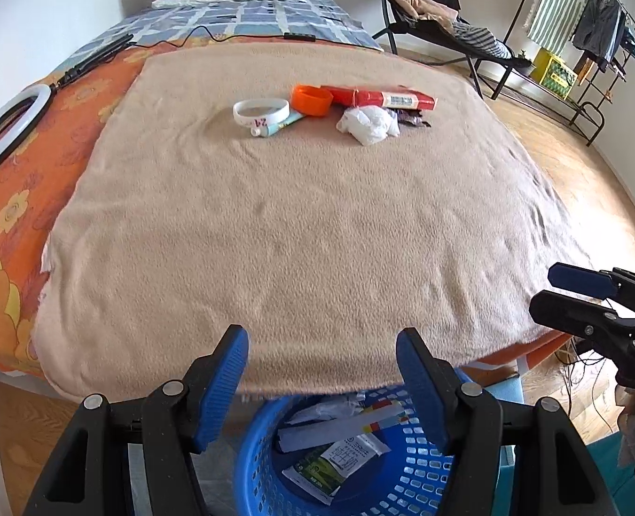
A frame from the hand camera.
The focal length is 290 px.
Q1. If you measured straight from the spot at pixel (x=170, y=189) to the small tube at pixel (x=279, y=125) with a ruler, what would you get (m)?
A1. Approximately 0.125 m.

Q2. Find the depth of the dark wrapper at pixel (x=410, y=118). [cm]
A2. Approximately 31.5 cm.

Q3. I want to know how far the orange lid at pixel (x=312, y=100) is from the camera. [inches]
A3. Approximately 11.0 in.

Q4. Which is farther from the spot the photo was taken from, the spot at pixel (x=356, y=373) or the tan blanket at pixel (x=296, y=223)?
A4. The tan blanket at pixel (x=296, y=223).

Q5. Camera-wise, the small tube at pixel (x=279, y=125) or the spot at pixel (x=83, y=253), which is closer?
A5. The spot at pixel (x=83, y=253).

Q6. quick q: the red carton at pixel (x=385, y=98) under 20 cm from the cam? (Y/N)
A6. N.

